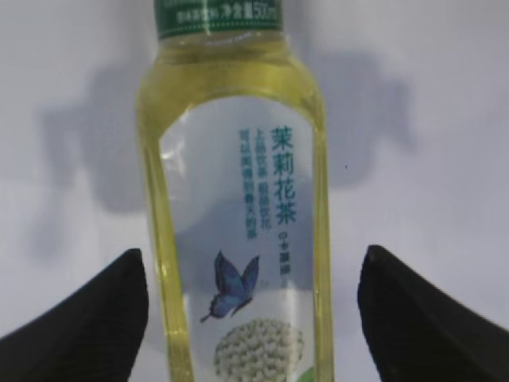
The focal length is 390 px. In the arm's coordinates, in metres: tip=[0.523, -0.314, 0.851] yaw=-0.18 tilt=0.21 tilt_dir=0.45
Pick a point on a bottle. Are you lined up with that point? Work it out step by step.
Bottle: pixel (238, 199)
Spot straight below the gripper: (252, 258)
Offset right in the picture ≈ -0.004 m
Offset up in the picture ≈ 0.022 m
Picture right, in the arm's axes = (cos(yaw), sin(yaw)) = (cos(-0.18), sin(-0.18)) = (0.984, -0.179)
Picture up, in the arm's axes = (-sin(yaw), cos(yaw)) = (0.179, 0.984)
Move = offset right × picture right + offset up × picture up = -0.004 × (0.984, -0.179) + 0.022 × (0.179, 0.984) = (0.000, 0.022) m
New position = tip + move = (0.523, -0.314) + (0.000, 0.022) = (0.523, -0.292) m
Distance to move = √(0.000² + 0.022²) = 0.022 m
Lined up (within 0.02 m)? 0.022 ≥ 0.02, so no
